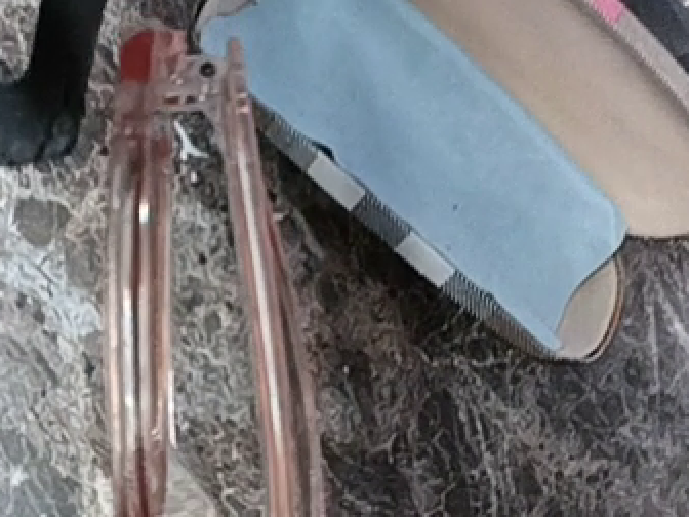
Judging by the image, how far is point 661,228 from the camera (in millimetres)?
214

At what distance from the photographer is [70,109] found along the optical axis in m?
0.102

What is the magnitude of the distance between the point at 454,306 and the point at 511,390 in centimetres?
3.3

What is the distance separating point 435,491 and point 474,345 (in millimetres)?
47

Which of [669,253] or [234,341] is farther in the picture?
[669,253]

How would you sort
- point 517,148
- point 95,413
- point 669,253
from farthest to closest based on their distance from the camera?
point 669,253 → point 517,148 → point 95,413

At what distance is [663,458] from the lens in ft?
0.762

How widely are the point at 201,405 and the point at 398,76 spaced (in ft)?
0.380

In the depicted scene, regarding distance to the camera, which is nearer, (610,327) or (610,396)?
(610,327)

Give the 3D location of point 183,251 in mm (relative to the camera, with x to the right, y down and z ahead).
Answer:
(-48, -2, 206)

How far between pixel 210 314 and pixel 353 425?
55mm

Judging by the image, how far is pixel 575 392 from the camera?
0.228 metres

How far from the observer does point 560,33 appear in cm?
18.4

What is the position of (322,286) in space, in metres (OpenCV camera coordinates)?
(-0.007, 0.008, 0.214)

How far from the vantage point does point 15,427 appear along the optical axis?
0.184m

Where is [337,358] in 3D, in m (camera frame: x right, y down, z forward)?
(-0.002, 0.030, 0.211)

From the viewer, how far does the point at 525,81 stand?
0.681 ft

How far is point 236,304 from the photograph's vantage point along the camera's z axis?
0.207 metres

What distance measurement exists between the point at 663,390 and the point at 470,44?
139 mm

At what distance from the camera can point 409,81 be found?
0.214 meters

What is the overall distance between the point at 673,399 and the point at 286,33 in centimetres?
18.5

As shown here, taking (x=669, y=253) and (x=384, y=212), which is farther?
(x=669, y=253)

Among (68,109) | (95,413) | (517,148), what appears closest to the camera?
(68,109)
